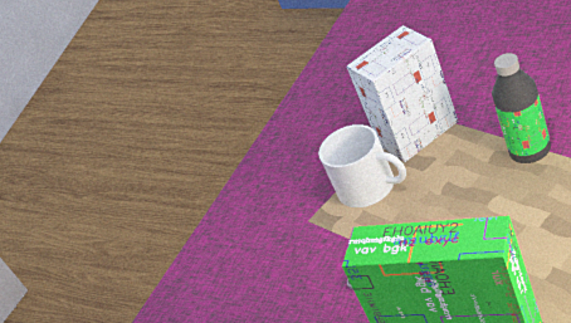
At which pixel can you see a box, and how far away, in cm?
(448, 298), 102.0 cm

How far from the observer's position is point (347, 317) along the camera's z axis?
1.25 metres

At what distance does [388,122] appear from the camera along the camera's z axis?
1387 millimetres

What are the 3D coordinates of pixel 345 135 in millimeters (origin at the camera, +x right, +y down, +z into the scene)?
(85, -38, 1414)

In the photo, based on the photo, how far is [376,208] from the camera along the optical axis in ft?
4.53

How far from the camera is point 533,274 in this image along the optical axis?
1187 mm

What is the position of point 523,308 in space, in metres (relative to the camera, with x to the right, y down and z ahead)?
(0.249, 0.154, 1.016)

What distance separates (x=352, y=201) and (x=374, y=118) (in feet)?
0.42

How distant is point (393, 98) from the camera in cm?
136.9

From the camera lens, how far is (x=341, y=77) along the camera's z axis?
1.65m

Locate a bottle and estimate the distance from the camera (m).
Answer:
(520, 112), 1.277 m

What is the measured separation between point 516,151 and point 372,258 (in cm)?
39.8

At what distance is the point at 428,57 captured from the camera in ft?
4.50

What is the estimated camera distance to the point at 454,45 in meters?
1.60

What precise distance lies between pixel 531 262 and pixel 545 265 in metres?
0.02

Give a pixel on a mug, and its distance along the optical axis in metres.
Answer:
(364, 174), 1.356 metres

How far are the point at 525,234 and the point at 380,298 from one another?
28.6cm
